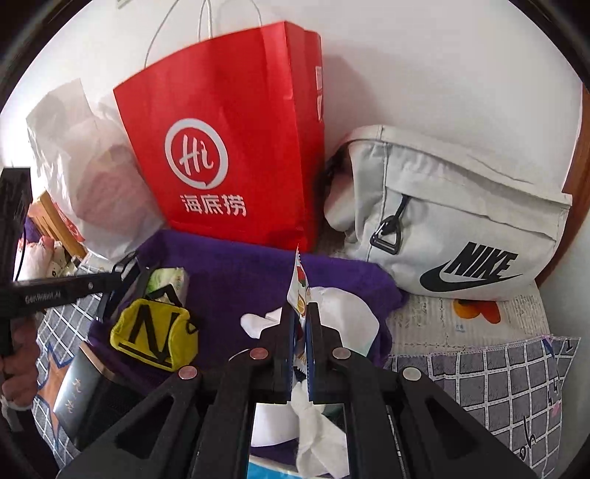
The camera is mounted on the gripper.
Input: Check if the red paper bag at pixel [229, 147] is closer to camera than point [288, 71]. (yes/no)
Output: No.
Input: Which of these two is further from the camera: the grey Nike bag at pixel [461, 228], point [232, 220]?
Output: point [232, 220]
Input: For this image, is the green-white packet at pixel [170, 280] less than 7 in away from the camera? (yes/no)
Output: No.
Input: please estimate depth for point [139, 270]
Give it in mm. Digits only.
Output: 276
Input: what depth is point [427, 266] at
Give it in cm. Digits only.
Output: 21.0
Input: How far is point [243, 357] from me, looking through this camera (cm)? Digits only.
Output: 7.5
